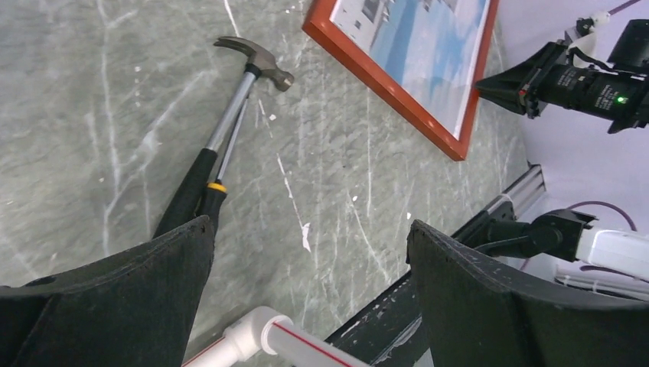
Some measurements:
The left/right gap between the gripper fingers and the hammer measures 104 mm to the left.
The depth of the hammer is 280 mm.
